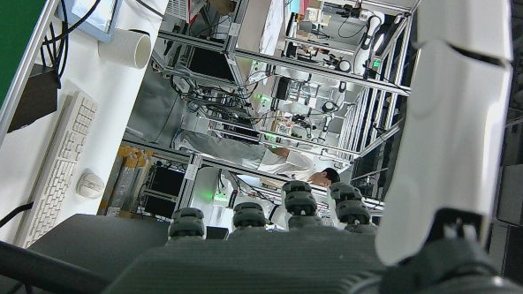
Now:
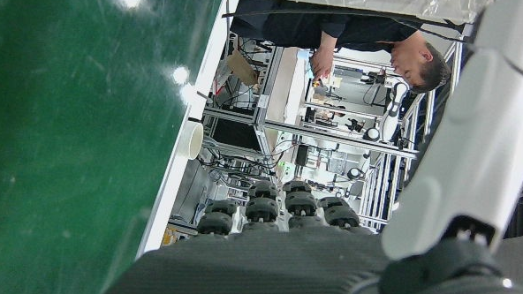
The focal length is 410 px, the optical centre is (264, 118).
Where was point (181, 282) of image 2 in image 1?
on the gripper
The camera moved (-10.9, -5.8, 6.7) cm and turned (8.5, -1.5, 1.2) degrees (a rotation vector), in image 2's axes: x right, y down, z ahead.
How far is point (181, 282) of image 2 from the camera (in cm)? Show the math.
In image 1: it moves with the camera, so can't triangulate
Depth by eye ≈ 9.7 cm
